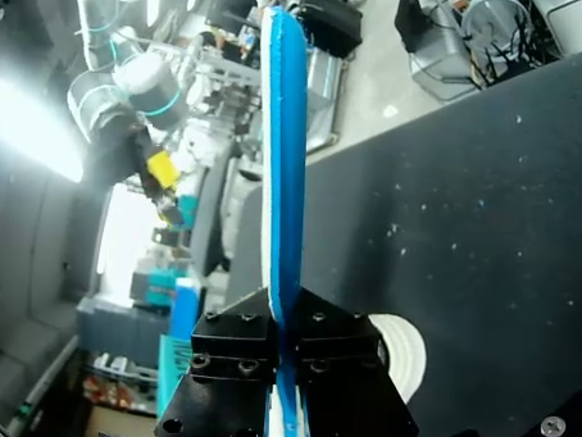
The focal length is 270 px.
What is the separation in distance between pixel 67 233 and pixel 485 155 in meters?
5.15

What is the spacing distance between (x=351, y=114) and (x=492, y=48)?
1161 mm

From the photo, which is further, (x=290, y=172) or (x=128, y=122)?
(x=128, y=122)

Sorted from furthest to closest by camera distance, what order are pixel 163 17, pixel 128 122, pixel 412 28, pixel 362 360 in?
pixel 163 17
pixel 412 28
pixel 128 122
pixel 362 360

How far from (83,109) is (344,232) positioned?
462 millimetres

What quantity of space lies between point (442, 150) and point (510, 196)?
0.07 meters

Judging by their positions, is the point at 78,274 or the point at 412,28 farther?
the point at 78,274

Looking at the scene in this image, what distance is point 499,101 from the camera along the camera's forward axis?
0.14m

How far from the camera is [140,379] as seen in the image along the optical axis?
2.97 m

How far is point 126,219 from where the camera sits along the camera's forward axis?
3.81m

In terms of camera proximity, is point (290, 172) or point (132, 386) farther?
point (132, 386)

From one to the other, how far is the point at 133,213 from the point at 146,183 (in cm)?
417.8

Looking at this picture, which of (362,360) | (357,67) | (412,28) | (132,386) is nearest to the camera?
(362,360)

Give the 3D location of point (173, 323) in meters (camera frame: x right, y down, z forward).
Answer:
(-0.662, 0.618, 1.374)

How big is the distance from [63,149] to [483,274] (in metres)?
3.34

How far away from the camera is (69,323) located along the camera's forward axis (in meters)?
3.23

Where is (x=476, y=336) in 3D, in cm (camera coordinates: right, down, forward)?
(11.8, 7.8, 13.2)

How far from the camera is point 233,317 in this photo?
0.08 metres

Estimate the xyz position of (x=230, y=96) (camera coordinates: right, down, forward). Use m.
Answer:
(-0.865, -1.720, 3.509)

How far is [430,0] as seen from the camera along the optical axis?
2.232ft

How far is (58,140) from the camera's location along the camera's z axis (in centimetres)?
193.7

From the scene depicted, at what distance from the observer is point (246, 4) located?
1546 mm

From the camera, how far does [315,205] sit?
1.212 ft
